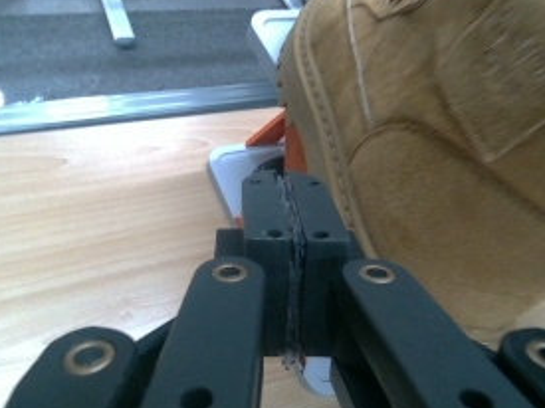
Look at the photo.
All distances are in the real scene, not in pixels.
### Please determine how far apart point <326, 98> and point <341, 70> are.
Approx. 1.8 cm.

### For this photo, is point <341, 70> or point <92, 111> closer to the camera?
Point <341, 70>.

### Please report the distance between the lens and point <244, 288>.
Approx. 7.2 cm.

### For this photo, is point <361, 50> or point <201, 311> closer to the camera?
Point <201, 311>.

### does the camera sit more than 40 cm from point <326, 98>
True or false?
False.

